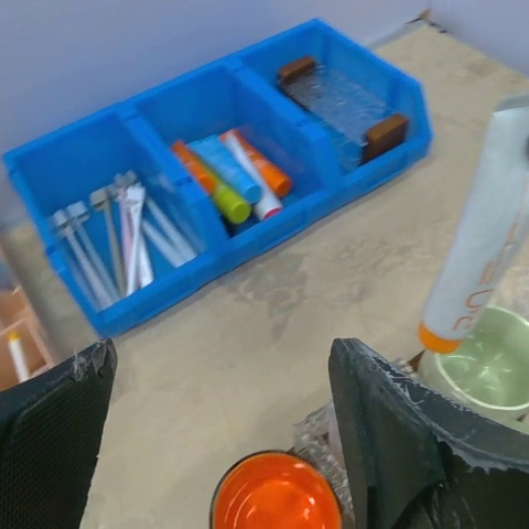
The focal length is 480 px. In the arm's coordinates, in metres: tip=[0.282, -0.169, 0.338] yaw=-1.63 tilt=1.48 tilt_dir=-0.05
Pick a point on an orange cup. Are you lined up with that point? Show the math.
Orange cup: at (274, 495)
Going straight down, the gripper lands at: (280, 524)
Error right in the image: about -0.002 m
Error up in the image: about 0.016 m
Image right, in the arm's axes = (cos(yaw), sin(yaw)) = (cos(-1.63), sin(-1.63)) = (-0.059, -0.998)
Image up, in the arm's axes = (-sin(yaw), cos(yaw)) = (0.998, -0.059)
Move = error right * image right + error up * image up = -0.002 * (-0.059, -0.998) + 0.016 * (0.998, -0.059) = (0.016, 0.001) m
Target = tip + move = (0.282, -0.169) + (0.016, 0.001) = (0.298, -0.168) m
Length of the move = sqrt(0.016^2 + 0.001^2) = 0.016 m
Lined up (within 0.02 m)? 0.016 < 0.02, so yes
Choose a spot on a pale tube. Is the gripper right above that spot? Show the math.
Pale tube: at (514, 186)
Going straight down, the gripper lands at: (280, 524)
Error right in the image: about 0.116 m
Error up in the image: about 0.077 m
Image right, in the arm's axes = (cos(yaw), sin(yaw)) = (cos(-1.63), sin(-1.63)) = (-0.059, -0.998)
Image up, in the arm's axes = (-sin(yaw), cos(yaw)) = (0.998, -0.059)
Move = error right * image right + error up * image up = 0.116 * (-0.059, -0.998) + 0.077 * (0.998, -0.059) = (0.070, -0.120) m
Target = tip + move = (0.282, -0.169) + (0.070, -0.120) = (0.352, -0.289) m
Length of the move = sqrt(0.070^2 + (-0.120)^2) = 0.139 m
Lined up (within 0.02 m)? 0.139 >= 0.02, so no
